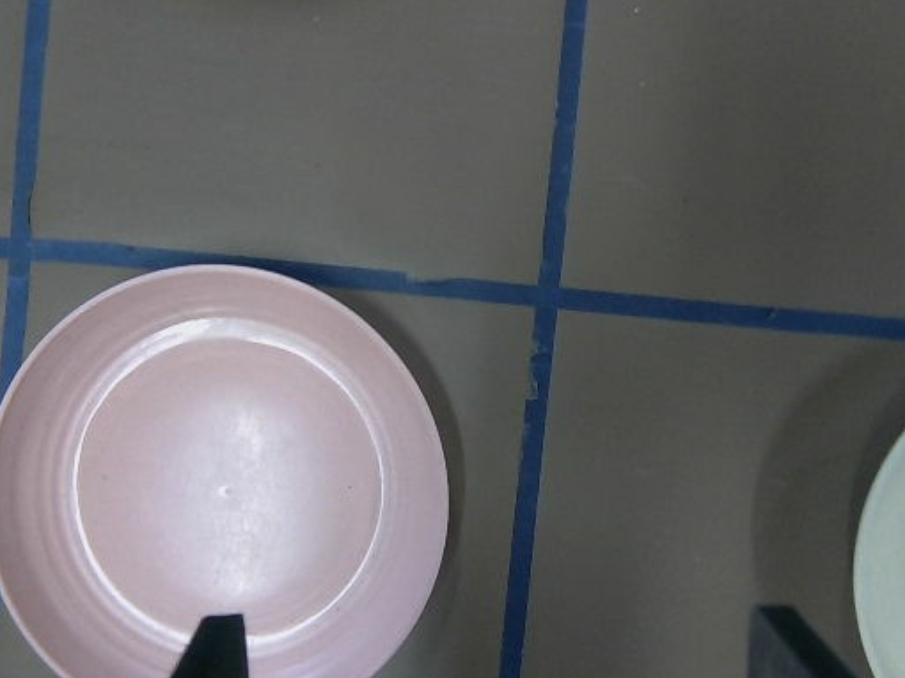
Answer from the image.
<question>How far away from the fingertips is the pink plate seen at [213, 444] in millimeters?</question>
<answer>Around 246 millimetres, I'd say.</answer>
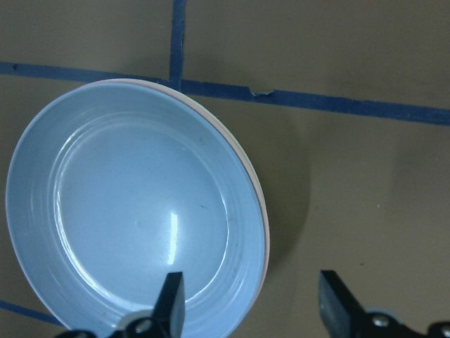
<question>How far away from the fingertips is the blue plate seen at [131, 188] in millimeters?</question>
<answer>Around 139 millimetres, I'd say.</answer>
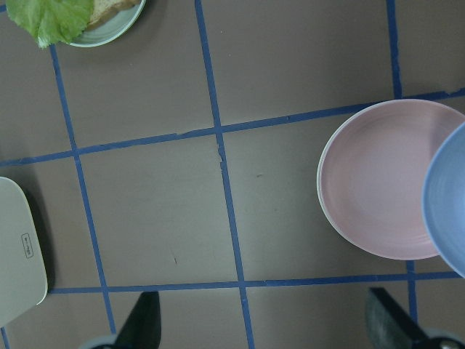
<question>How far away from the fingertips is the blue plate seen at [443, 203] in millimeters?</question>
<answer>Around 351 millimetres, I'd say.</answer>
